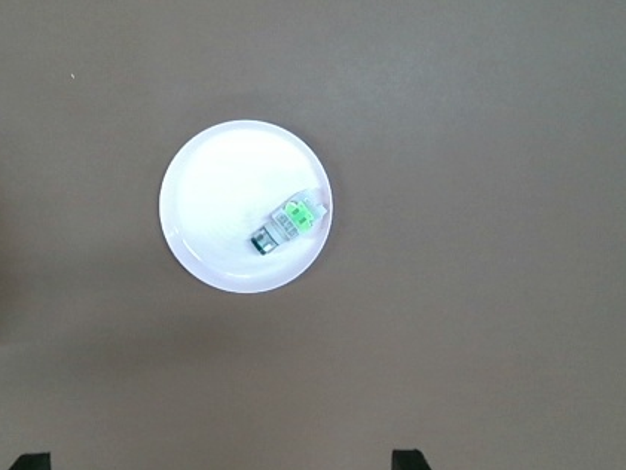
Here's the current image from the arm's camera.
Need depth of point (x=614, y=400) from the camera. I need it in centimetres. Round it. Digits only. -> 68
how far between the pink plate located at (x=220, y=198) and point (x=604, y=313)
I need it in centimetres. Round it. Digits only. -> 44
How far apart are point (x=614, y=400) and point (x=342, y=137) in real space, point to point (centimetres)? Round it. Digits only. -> 43
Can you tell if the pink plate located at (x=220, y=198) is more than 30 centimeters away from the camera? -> Yes.
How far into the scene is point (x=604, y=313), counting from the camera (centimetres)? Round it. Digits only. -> 67
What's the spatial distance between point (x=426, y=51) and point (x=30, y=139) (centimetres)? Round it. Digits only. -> 43
